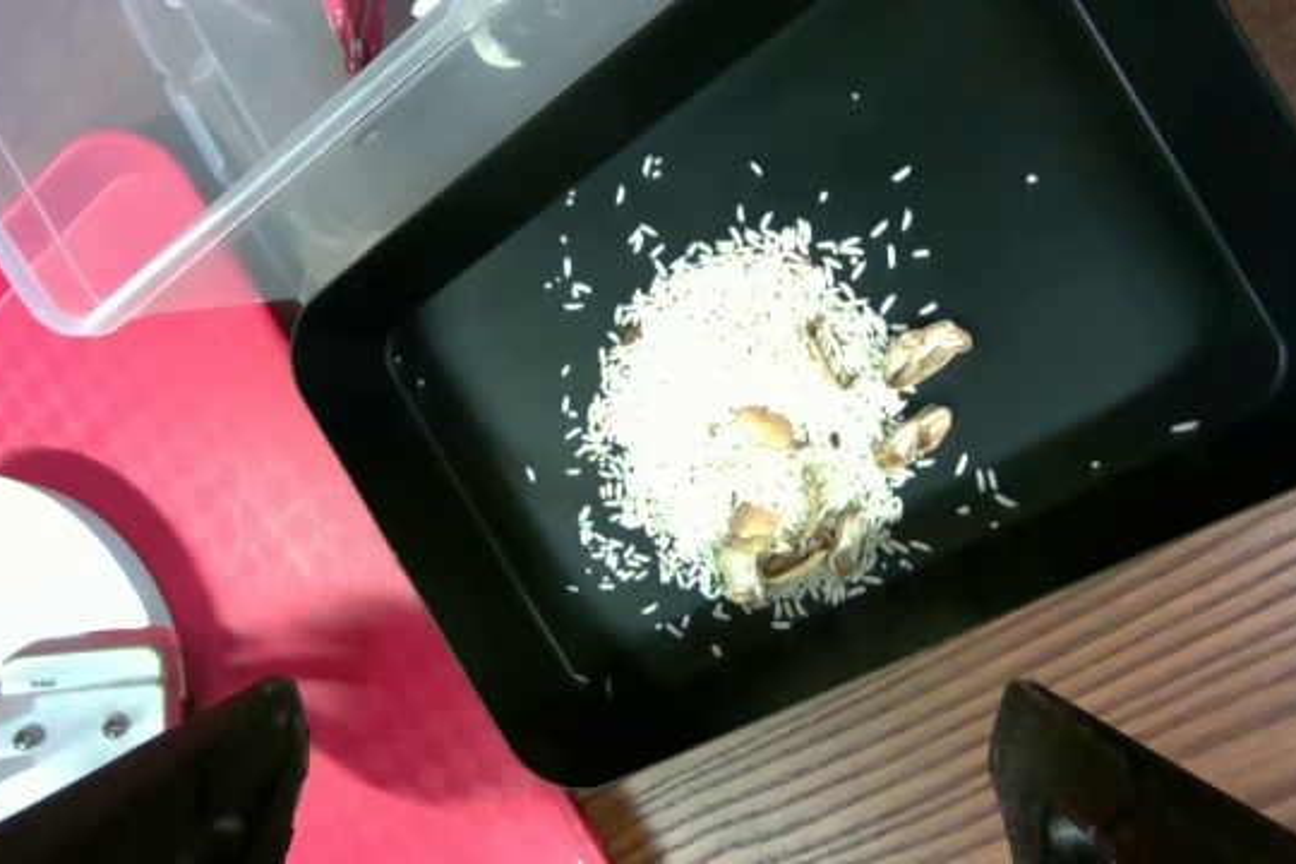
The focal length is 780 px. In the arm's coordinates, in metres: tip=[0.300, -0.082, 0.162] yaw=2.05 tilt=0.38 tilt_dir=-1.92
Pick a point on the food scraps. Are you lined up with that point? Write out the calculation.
Food scraps: at (764, 433)
Going straight down, the gripper lands at: (781, 468)
Offset right in the picture ≈ -0.005 m
Offset up in the picture ≈ 0.012 m
Picture right, in the arm's axes = (cos(yaw), sin(yaw)) = (cos(2.05), sin(2.05)) = (-0.461, 0.887)
Picture up, in the arm's axes = (-sin(yaw), cos(yaw)) = (-0.887, -0.461)
Move = offset right × picture right + offset up × picture up = -0.005 × (-0.461, 0.887) + 0.012 × (-0.887, -0.461) = (-0.008, -0.010) m
Target = tip + move = (0.300, -0.082) + (-0.008, -0.010) = (0.292, -0.092) m
Distance to move = √((-0.008)² + (-0.010)²) = 0.013 m
Lined up (within 0.02 m)? 0.013 < 0.02, so yes
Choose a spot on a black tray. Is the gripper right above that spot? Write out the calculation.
Black tray: at (1136, 217)
Going straight down, the gripper lands at: (781, 468)
Offset right in the picture ≈ 0.096 m
Offset up in the picture ≈ 0.077 m
Picture right, in the arm's axes = (cos(yaw), sin(yaw)) = (cos(2.05), sin(2.05)) = (-0.461, 0.887)
Picture up, in the arm's axes = (-sin(yaw), cos(yaw)) = (-0.887, -0.461)
Move = offset right × picture right + offset up × picture up = 0.096 × (-0.461, 0.887) + 0.077 × (-0.887, -0.461) = (-0.113, 0.050) m
Target = tip + move = (0.300, -0.082) + (-0.113, 0.050) = (0.187, -0.032) m
Distance to move = √((-0.113)² + 0.050²) = 0.124 m
Lined up (within 0.02 m)? 0.124 ≥ 0.02, so no
